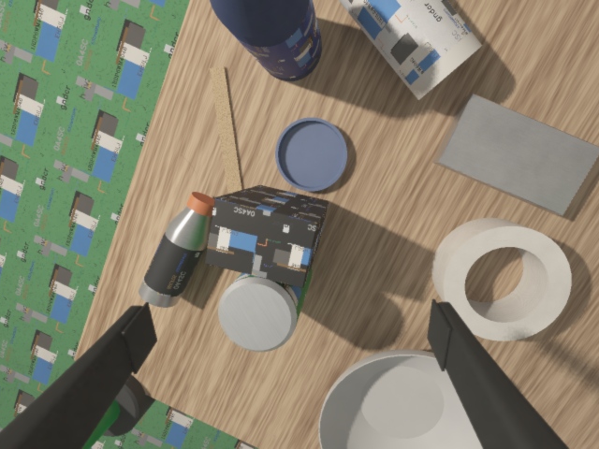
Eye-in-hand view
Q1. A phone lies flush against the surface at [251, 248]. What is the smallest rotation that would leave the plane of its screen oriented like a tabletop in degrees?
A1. 0

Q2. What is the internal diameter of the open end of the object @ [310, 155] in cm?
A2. 7.0

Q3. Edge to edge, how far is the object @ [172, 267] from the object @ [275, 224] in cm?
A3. 3.6

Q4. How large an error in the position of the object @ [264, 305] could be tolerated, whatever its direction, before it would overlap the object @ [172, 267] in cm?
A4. 5.5

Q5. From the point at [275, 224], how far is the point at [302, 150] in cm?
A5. 13.9

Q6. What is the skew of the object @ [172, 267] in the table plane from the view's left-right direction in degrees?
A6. 61

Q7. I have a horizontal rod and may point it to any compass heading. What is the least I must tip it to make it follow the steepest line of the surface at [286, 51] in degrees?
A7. 90

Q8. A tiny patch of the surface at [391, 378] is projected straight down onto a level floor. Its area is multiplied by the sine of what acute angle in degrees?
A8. 90

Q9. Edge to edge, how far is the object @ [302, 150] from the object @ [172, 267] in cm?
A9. 7.5

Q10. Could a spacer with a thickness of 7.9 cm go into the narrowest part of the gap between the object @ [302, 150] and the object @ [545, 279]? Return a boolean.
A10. true

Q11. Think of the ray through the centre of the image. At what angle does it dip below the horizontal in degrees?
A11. 76

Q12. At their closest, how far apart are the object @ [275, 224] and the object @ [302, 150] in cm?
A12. 0.6

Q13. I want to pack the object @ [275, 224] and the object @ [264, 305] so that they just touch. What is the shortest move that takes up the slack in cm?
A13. 0.4

